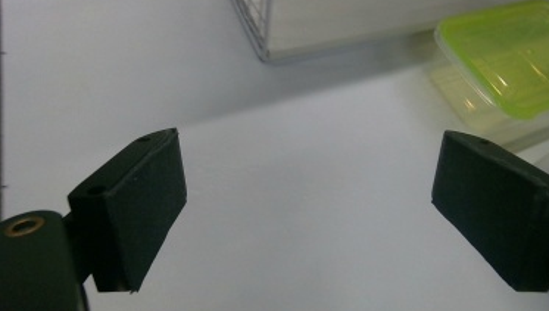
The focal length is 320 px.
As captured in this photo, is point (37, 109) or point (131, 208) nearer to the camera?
point (131, 208)

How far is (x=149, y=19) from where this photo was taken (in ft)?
0.997

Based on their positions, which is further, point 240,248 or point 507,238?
point 240,248

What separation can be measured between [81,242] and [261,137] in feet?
0.617

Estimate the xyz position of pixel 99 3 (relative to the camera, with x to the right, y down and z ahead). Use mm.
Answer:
(-165, -143, 307)

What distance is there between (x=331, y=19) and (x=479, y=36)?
0.139 meters

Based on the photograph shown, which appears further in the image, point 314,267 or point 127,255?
point 314,267

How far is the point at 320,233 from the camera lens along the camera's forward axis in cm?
22.2

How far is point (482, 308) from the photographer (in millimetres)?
209

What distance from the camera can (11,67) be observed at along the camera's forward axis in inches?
10.37

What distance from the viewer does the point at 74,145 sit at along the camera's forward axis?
0.235m

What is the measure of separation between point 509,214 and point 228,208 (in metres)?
0.175

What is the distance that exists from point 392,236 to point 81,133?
0.239 metres

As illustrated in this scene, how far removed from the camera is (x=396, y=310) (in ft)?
0.666

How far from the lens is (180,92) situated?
0.880 feet

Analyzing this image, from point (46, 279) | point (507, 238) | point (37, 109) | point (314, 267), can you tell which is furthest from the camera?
point (37, 109)

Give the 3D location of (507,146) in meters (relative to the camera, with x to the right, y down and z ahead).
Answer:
(0.209, -0.008, 0.276)

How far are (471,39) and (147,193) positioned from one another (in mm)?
318

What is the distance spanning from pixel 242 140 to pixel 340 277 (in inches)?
4.84

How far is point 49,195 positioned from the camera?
21.6 centimetres

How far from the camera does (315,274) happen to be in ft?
0.685

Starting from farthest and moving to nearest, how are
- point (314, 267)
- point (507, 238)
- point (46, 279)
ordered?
point (314, 267) > point (507, 238) > point (46, 279)

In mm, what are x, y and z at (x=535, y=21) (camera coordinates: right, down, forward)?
(263, -136, 309)
